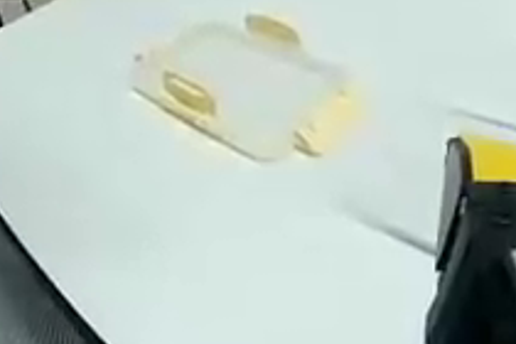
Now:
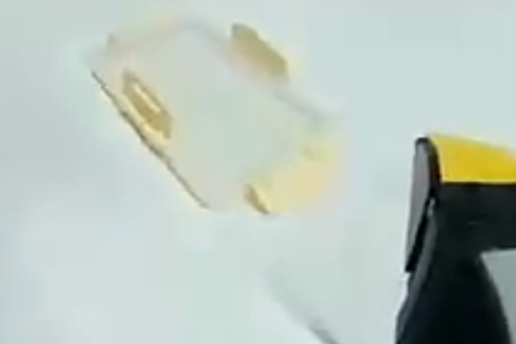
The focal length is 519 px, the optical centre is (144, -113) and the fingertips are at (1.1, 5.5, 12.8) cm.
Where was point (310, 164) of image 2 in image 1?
[344, 100]
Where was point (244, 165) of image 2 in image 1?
[288, 119]
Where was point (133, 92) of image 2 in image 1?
[175, 86]
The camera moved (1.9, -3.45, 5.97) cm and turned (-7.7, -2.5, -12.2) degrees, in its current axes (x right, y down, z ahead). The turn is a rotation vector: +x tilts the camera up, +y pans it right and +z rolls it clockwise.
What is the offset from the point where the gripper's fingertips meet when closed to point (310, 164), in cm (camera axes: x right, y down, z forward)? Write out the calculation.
Same point in image 1: (344, 100)
Lens distortion: too large to triangulate
Estimated depth ~ 28.3 cm
Right of the camera ~ 10.5 cm
Down from the camera ~ 17.6 cm
From the fingertips = (right, down, depth) - fingertips = (10.5, 17.6, 28.3) - (1.1, 5.5, 12.8) = (9.4, 12.1, 15.5) cm
Would the fingertips close on that exact spot? no
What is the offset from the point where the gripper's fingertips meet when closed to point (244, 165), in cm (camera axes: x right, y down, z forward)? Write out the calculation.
Same point in image 1: (288, 119)
Lens distortion: significant, but it mostly cancels in the depth
Corrected for the turn = (288, 119) rotated by (7.7, 2.5, 12.2) degrees = (261, 68)
Disparity in y = 68 - 165 = -97 px
Pixels from centre = 68 - (-113) = 181 px
Depth = (focal length * move down - pixels from centre * move ahead) / disparity = (519 * (-3.45) - 181 * 5.97) / (-97) = (-1790.55 - 1080.57) / (-97) = -2871.12 / (-97) = 29.6 cm
Right of the camera ~ 6.4 cm
Down from the camera ~ 18.0 cm
From the fingertips = (right, down, depth) - fingertips = (6.4, 18.0, 29.6) - (1.1, 5.5, 12.8) = (5.3, 12.5, 16.8) cm
Would the fingertips close on that exact spot? no
